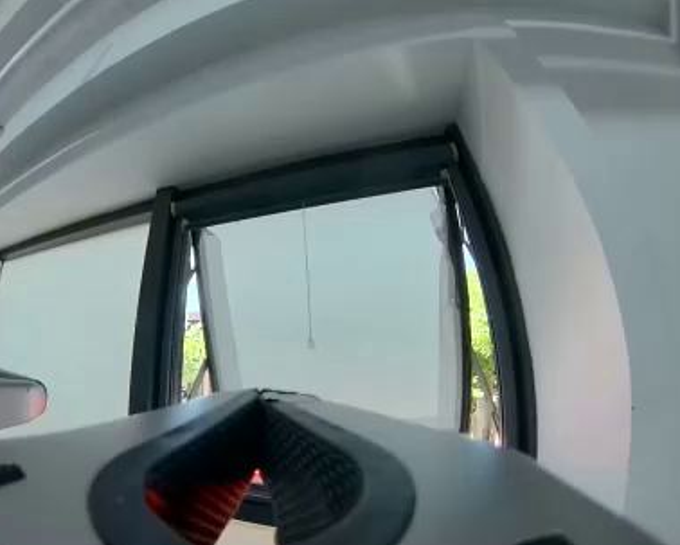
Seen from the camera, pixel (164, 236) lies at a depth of 70 cm.
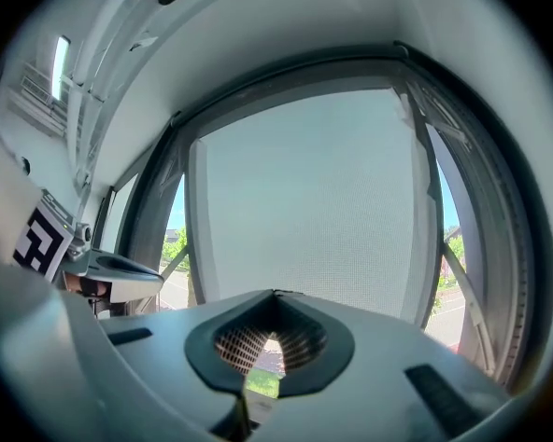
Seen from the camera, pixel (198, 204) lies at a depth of 51 cm.
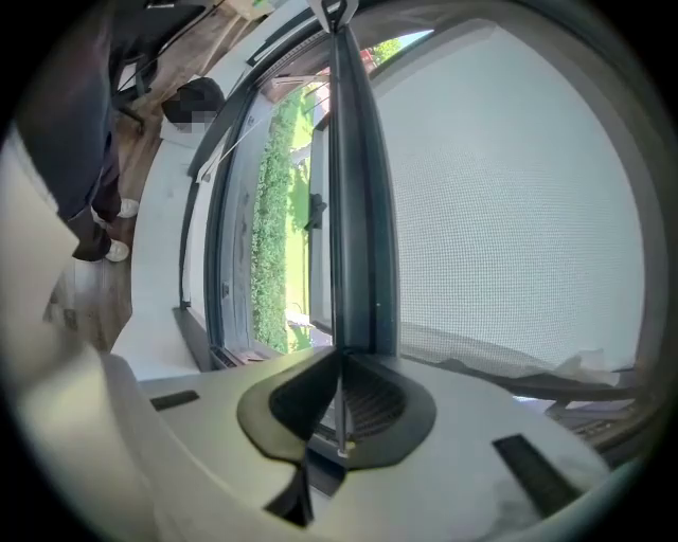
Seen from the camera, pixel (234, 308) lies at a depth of 34 cm.
